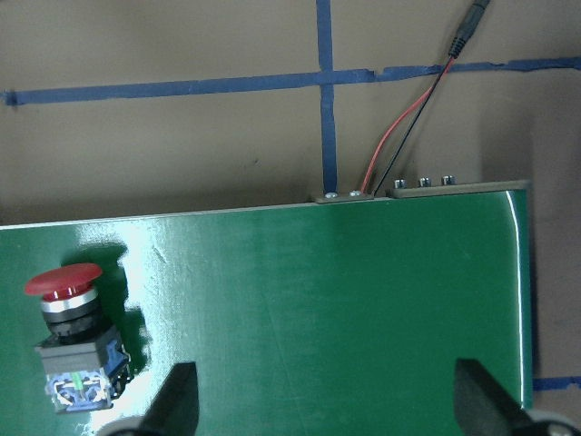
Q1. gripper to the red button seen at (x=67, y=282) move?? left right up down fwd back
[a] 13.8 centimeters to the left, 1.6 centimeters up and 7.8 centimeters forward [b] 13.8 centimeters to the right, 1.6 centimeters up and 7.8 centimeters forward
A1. a

